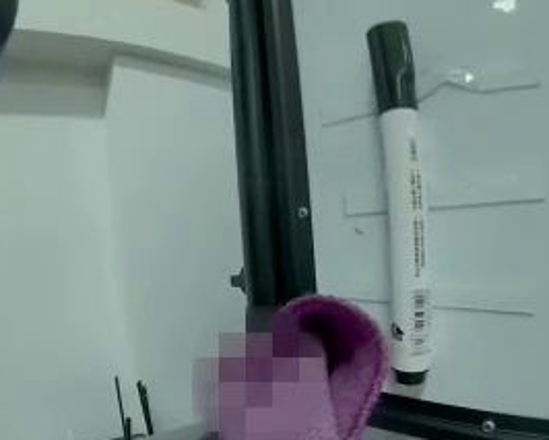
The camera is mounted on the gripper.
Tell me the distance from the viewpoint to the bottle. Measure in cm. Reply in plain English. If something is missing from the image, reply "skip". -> skip
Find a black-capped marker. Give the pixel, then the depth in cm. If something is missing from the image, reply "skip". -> (401, 207), 12.6 cm
